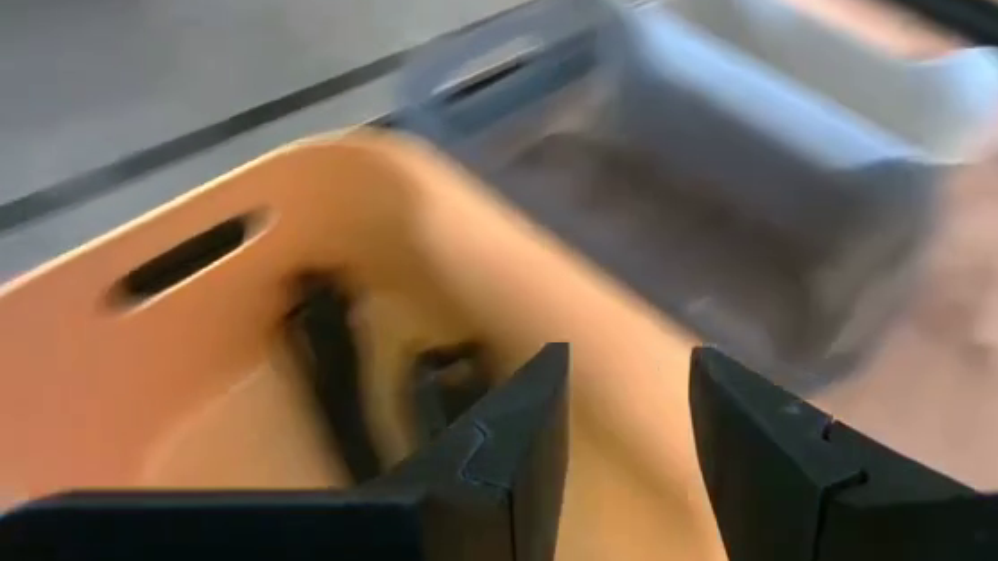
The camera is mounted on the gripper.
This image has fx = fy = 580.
Does the TCP fall short of the yellow bin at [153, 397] after 3.4 centimetres along its heading? (yes/no)
Yes.

Report the horizontal and vertical correction that brings the gripper in line with the yellow bin. (Unit: cm)
Left by 15.2 centimetres / down by 5.0 centimetres.

